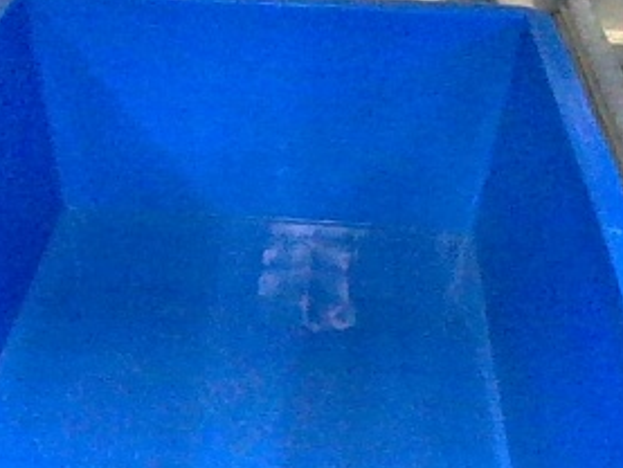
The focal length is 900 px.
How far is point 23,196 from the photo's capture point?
2.038 feet

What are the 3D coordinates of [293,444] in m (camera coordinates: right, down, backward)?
(-0.011, 0.124, -0.518)

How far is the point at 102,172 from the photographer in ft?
2.288

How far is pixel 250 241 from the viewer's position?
68.6 centimetres

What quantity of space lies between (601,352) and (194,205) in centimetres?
38.7

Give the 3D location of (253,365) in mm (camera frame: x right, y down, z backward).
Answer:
(-38, 85, -574)

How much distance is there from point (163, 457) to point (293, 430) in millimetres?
79

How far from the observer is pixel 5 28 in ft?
1.949

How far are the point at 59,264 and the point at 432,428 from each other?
29.8cm

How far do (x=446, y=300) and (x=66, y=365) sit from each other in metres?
0.265

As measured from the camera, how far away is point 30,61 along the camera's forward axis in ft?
2.101

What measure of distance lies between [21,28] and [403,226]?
0.312 m

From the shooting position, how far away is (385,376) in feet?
1.873

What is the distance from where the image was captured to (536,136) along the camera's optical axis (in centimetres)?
57.2

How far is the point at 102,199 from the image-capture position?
70.7cm

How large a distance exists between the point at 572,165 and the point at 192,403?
0.258 metres

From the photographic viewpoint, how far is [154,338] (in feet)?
1.931

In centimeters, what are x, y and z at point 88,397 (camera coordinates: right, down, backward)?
(-13.7, 10.0, -53.8)
